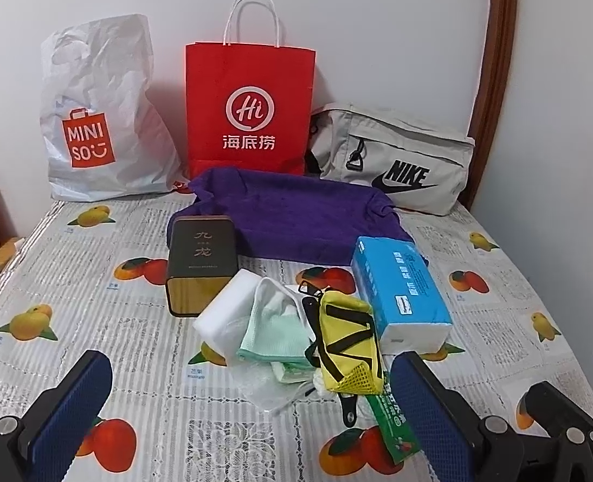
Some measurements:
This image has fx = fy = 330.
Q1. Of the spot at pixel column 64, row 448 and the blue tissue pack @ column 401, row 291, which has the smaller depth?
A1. the spot at pixel column 64, row 448

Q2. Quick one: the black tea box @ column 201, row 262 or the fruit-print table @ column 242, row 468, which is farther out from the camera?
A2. the black tea box

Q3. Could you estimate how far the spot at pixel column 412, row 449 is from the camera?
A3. 26.3 cm

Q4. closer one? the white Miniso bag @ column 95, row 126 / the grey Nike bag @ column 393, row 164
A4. the white Miniso bag

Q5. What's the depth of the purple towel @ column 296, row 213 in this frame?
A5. 58.3 cm

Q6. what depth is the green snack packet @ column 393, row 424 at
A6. 27.9 cm

